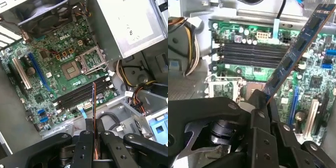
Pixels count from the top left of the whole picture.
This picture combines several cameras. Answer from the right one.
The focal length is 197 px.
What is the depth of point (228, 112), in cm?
10.9
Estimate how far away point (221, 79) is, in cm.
35.5
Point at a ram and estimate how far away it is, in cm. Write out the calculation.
Pixel: (298, 50)
Edge pixels: (267, 94), (329, 4)
Apparent span = √((329 − 267)² + (94 − 4)²) = 109 px
Actual span ≈ 7.6 cm
Depth = focal length × actual span / apparent span = 197 × 7.6 / 109 = 13.7 cm
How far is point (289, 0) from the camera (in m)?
0.318
